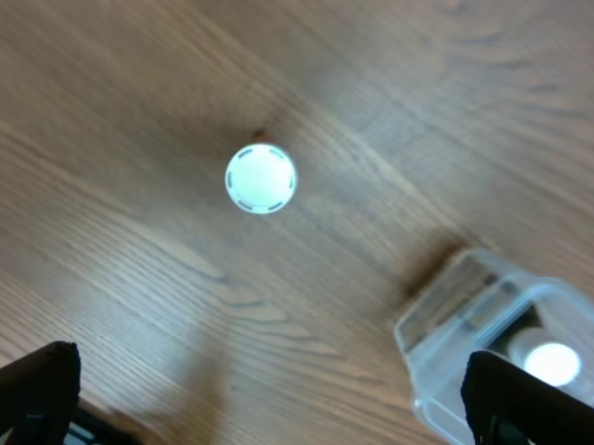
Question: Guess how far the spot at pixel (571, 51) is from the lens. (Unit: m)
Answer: ~0.316 m

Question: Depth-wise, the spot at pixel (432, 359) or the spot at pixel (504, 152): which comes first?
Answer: The spot at pixel (432, 359)

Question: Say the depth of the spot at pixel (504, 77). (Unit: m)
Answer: ~0.317 m

